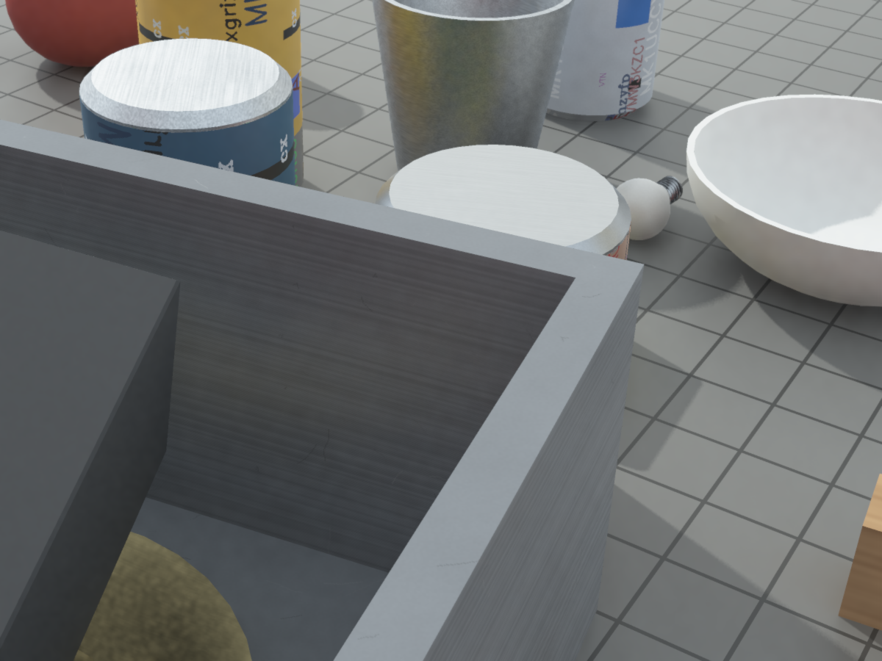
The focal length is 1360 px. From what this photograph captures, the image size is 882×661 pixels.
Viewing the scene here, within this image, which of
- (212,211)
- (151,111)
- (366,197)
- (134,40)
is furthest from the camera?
(134,40)

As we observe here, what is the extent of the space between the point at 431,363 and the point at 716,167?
280mm

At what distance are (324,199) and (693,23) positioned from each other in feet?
1.704

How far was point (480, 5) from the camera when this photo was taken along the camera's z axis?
0.648 m

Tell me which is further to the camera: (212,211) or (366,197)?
(366,197)

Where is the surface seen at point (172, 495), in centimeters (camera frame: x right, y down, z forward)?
(-8.5, 5.2, 43.3)

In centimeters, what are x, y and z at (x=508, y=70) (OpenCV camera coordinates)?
(2.9, -11.1, 58.3)

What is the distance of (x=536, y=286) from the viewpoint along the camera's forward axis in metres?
0.341

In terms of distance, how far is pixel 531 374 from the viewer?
0.300 m

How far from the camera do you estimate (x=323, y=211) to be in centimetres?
35.9

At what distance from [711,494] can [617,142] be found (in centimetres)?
27.1

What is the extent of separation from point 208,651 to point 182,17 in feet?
0.921

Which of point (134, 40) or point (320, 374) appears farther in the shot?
point (134, 40)

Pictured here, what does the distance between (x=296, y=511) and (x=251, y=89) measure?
130 mm

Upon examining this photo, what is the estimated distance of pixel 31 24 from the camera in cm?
69.9

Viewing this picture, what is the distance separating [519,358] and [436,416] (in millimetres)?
34

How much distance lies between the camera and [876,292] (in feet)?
1.704

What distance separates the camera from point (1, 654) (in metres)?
0.262

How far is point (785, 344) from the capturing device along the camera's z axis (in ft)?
1.746

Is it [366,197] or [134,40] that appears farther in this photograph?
[134,40]

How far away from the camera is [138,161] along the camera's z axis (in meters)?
0.379

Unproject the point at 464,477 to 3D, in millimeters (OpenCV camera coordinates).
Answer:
(5, 29, 269)

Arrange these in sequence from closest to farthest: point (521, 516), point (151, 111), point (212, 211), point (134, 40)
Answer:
point (521, 516), point (212, 211), point (151, 111), point (134, 40)
